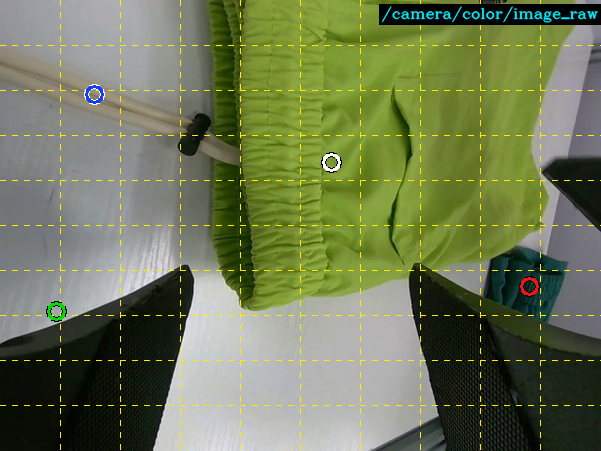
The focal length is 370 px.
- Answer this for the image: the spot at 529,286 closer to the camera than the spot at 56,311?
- no
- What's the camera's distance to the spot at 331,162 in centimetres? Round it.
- 19 centimetres
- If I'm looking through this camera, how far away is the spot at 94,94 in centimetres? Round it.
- 15 centimetres
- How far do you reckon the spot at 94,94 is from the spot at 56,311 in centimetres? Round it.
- 9 centimetres
